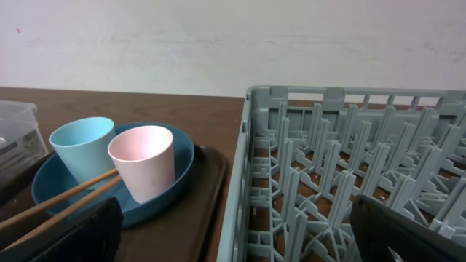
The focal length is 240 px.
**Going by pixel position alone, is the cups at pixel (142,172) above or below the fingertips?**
above

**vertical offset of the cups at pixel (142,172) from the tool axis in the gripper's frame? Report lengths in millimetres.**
79 down

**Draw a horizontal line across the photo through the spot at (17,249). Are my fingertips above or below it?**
above

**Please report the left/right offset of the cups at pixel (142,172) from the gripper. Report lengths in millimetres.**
98 to the left

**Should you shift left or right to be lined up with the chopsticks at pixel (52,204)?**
left

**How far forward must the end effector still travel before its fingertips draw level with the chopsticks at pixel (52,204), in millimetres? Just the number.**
117

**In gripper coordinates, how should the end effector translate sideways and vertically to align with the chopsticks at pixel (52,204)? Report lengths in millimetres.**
188 to the left, then 101 down

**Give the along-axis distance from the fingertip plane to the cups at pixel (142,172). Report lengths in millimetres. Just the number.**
145

